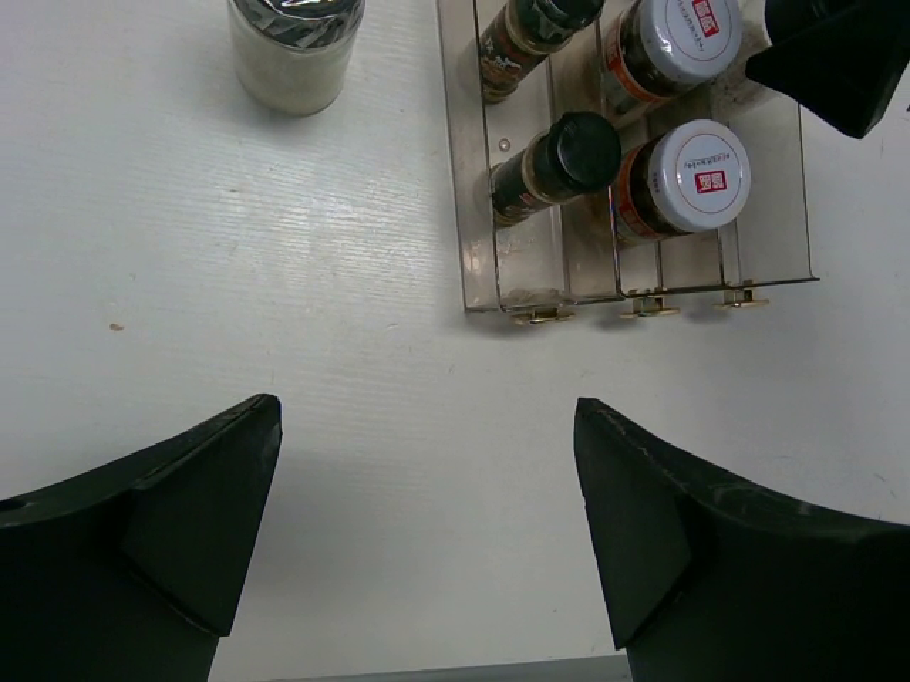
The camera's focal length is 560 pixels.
larger camera distance the pale round lid at (700, 171) or the white jar at (292, 43) ... The pale round lid.
the white jar at (292, 43) / the pale round lid at (700, 171) distance ... 9 in.
the dark cap at (583, 152) z-depth ... 11 in.
